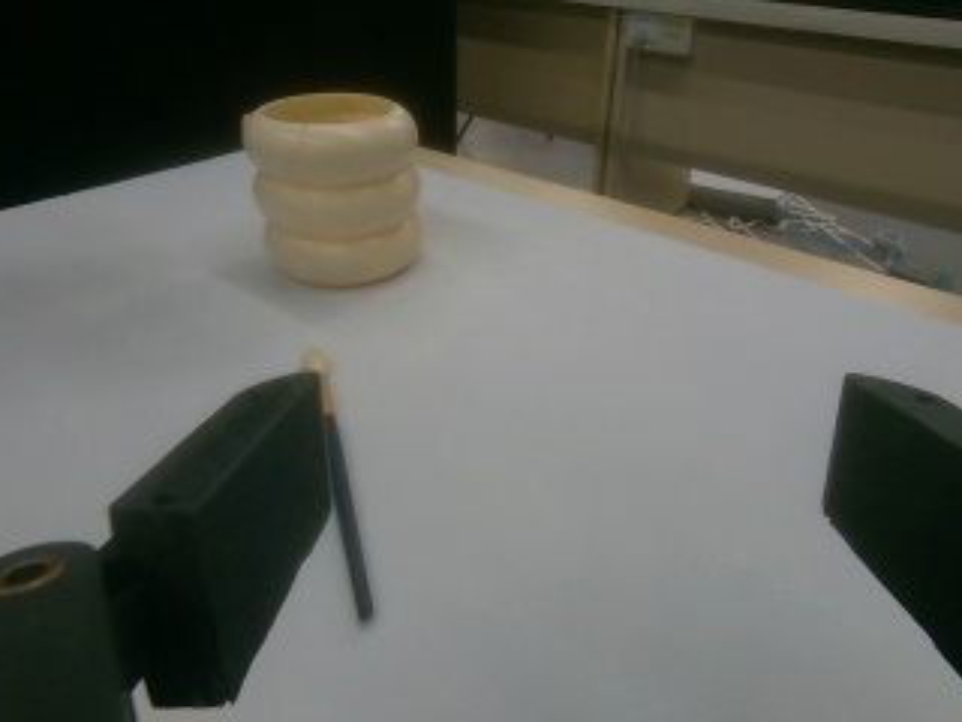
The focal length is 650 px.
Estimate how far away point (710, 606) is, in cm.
22.7
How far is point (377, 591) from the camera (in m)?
0.228
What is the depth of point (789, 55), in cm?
145.6
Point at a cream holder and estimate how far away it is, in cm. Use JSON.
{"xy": [329, 142], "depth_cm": 35.5}
